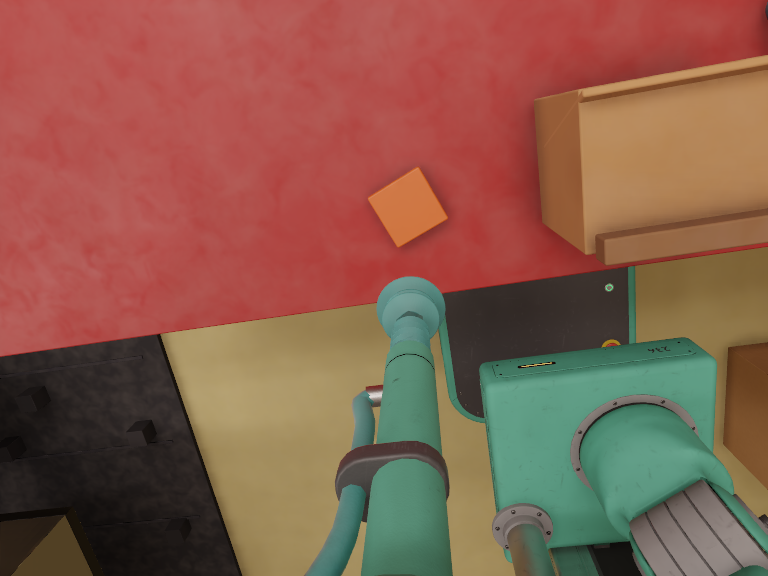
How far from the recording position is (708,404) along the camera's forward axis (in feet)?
2.123

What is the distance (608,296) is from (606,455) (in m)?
0.673

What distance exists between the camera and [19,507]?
1.823m

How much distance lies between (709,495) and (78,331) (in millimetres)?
707

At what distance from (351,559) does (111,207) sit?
1756 millimetres

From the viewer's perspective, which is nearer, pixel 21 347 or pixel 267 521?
pixel 21 347

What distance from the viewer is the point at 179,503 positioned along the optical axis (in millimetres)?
1776

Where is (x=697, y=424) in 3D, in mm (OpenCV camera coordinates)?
(427, 186, 657)

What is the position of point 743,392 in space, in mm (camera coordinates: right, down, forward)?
(1080, 314, 1449)

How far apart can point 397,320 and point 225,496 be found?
1.853 meters

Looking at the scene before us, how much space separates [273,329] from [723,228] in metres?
1.374

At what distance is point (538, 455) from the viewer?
2.254 feet

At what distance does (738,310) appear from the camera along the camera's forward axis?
145.6 cm

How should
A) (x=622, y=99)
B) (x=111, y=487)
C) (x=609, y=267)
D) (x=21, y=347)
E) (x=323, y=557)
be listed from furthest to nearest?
(x=111, y=487), (x=21, y=347), (x=609, y=267), (x=622, y=99), (x=323, y=557)

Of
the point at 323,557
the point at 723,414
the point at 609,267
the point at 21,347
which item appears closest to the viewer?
the point at 323,557

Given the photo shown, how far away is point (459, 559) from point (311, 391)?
0.881 m

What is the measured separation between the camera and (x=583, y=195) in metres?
0.355

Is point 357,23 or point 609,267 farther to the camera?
point 609,267

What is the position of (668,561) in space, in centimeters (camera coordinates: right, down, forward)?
(28.1, 27.0, 47.6)

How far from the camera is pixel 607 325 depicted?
3.996 ft

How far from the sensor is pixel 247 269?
0.525 meters

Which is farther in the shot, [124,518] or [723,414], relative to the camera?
[124,518]

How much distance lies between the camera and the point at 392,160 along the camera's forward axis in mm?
480
